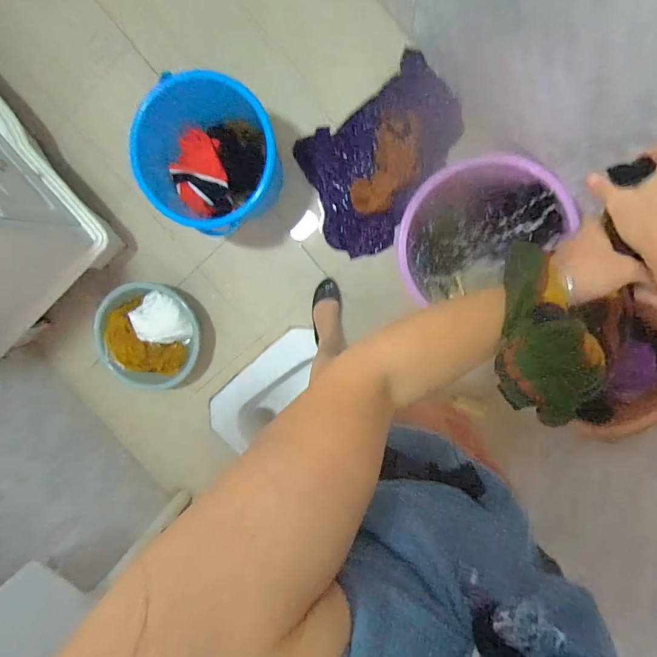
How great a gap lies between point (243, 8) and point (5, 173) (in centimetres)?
72.5

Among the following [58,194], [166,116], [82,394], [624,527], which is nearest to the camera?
[624,527]

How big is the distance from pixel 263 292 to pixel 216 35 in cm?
70.3

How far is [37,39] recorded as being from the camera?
1.061 metres

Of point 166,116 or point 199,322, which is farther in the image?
point 199,322

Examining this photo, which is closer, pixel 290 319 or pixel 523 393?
pixel 523 393

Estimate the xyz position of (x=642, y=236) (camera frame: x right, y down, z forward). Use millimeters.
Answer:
(264, -77, 338)

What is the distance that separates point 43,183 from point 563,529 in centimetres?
142.0

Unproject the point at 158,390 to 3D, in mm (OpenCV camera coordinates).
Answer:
(-500, 183, 1179)

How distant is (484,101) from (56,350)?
131.2cm

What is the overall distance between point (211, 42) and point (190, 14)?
0.272 ft

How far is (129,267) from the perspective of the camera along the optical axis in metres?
1.172

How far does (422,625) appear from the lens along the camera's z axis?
0.588ft

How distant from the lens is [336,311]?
115.0 cm

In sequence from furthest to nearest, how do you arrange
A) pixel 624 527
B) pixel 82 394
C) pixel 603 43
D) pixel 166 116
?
1. pixel 82 394
2. pixel 166 116
3. pixel 624 527
4. pixel 603 43

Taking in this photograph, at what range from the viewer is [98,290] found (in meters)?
1.131

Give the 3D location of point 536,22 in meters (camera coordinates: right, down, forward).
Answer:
(0.353, -0.519, 0.679)

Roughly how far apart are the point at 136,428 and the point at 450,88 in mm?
1275

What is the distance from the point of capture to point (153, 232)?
45.17 inches

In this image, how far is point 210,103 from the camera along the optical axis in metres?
0.933

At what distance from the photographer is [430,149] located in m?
1.071

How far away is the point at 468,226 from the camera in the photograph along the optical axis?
0.952m
